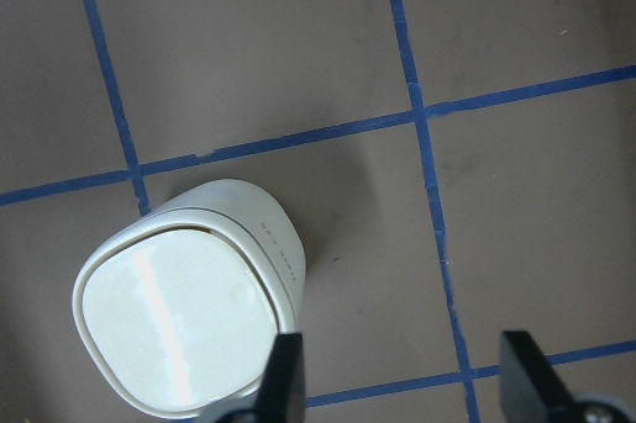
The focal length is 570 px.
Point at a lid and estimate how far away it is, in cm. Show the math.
Location: (178, 318)
Endpoints: (96, 359), (259, 284)
Size in pixels = sqrt((259 - 96)^2 + (359 - 284)^2) = 179 px
Actual size: about 12.0 cm
Distance = focal length * actual size / size in pixels = 570 * 12.0 / 179 = 38.2 cm
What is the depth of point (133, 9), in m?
0.452
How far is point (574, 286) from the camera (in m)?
0.490
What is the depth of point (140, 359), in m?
0.364
